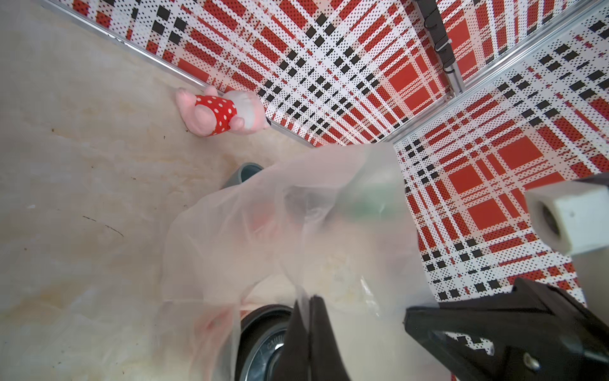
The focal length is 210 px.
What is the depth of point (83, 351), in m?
0.214
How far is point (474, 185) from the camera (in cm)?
65.0
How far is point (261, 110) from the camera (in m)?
0.486
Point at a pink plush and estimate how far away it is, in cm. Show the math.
Location: (212, 114)
Opposite edges: (180, 112), (264, 108)
Span in pixels = sqrt((264 - 180)^2 + (112 - 108)^2) = 84 px
Actual span: about 16.6 cm
Distance from the camera = focal length * actual span / span in pixels = 210 * 16.6 / 84 = 41.5 cm
